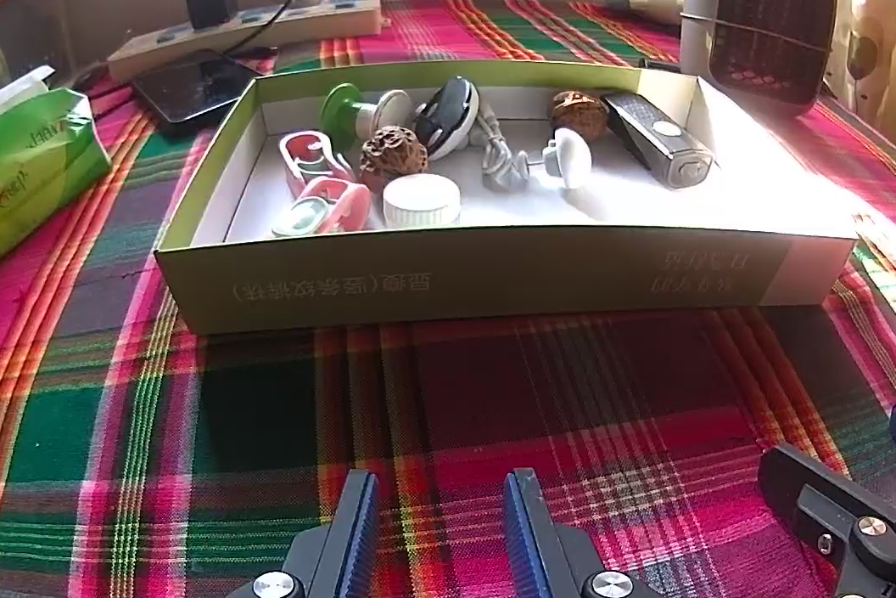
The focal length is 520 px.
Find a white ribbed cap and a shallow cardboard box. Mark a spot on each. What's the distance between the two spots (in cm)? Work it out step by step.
White ribbed cap: at (422, 199), depth: about 17.4 cm
Shallow cardboard box: at (501, 282), depth: about 15.2 cm
Offset across the image: about 4.0 cm
Depth offset = 17.4 - 15.2 = 2.2 cm
Total distance = sqrt(offset across the image^2 + depth offset^2) = sqrt(4.0^2 + 2.2^2) = 4.6 cm
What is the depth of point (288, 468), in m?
0.13
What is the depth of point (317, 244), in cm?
13.6
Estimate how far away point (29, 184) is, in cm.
19.6
